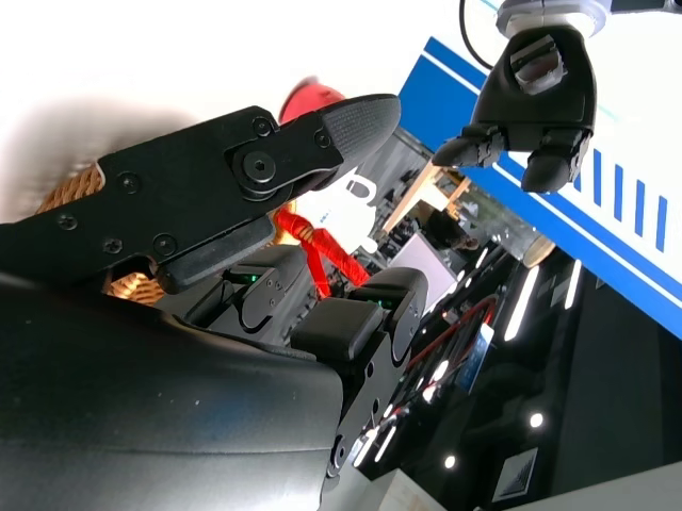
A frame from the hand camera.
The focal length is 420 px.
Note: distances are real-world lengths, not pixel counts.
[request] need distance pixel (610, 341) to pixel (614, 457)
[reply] 0.98 m.
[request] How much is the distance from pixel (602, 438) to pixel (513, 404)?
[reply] 0.89 m.
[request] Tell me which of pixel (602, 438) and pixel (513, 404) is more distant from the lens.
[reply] Pixel (513, 404).
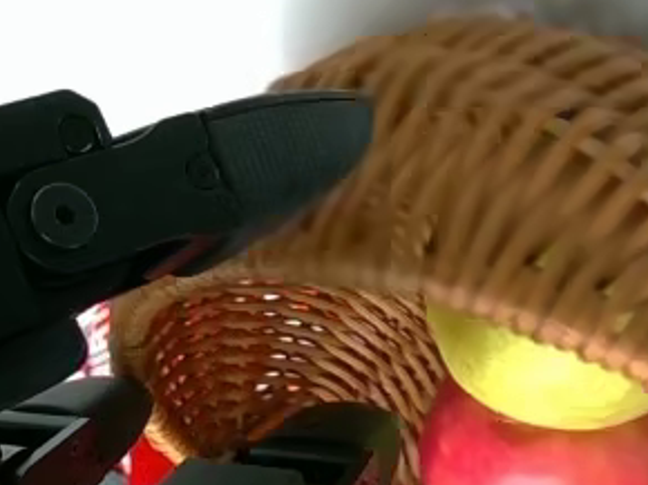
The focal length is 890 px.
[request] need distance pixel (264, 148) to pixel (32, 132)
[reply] 0.03 m.
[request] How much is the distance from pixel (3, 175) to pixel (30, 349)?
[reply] 0.02 m.
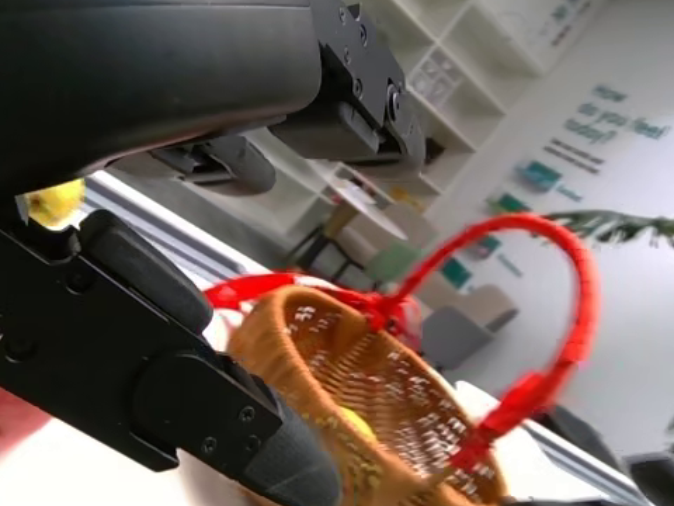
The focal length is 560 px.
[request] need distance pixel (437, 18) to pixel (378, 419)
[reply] 3.89 m.
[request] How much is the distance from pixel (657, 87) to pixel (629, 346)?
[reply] 1.58 m.
